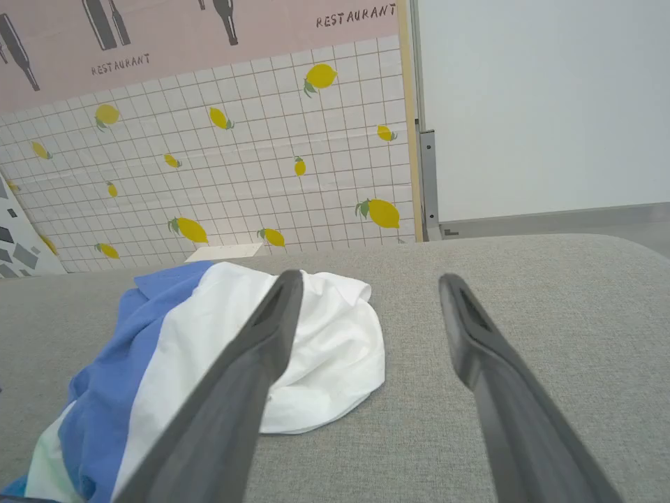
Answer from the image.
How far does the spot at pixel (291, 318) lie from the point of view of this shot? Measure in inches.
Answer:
Close to 3.9 in.
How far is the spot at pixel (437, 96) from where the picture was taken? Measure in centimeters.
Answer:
About 95.7 cm.
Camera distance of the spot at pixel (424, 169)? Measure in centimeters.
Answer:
I'd estimate 103.1 cm.
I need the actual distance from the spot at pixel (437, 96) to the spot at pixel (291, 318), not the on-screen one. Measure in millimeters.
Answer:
Approximately 1020 mm.
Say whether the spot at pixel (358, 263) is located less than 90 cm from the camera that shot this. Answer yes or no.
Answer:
yes
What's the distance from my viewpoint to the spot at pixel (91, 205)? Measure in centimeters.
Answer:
113.3 cm or so.
